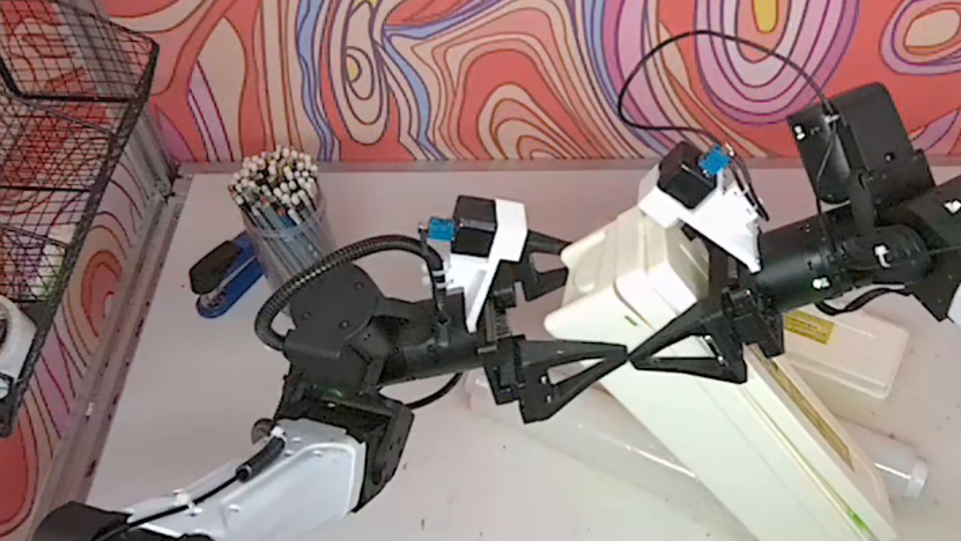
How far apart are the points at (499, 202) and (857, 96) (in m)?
0.239
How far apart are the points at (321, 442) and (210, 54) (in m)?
0.671
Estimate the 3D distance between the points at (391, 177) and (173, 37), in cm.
30.0
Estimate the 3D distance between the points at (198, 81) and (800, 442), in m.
0.831
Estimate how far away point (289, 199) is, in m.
0.951
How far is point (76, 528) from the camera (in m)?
0.470
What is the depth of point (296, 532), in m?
0.589
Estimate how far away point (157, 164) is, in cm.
122.1
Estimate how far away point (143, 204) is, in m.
1.245
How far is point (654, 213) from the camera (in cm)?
64.4
